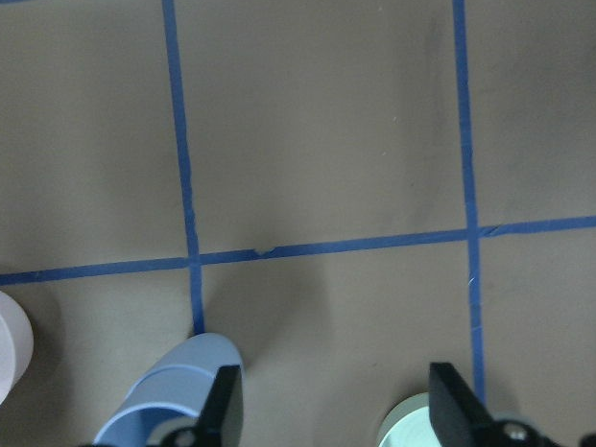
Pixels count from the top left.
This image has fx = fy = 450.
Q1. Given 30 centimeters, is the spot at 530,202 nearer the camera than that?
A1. nope

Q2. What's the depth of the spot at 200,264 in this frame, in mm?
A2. 392 millimeters

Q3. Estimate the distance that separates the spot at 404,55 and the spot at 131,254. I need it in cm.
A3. 29.1 centimeters

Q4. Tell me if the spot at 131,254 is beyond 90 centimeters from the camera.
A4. nope

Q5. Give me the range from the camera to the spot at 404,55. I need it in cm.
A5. 37.6 centimeters

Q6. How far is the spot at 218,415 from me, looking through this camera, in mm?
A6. 120 millimeters

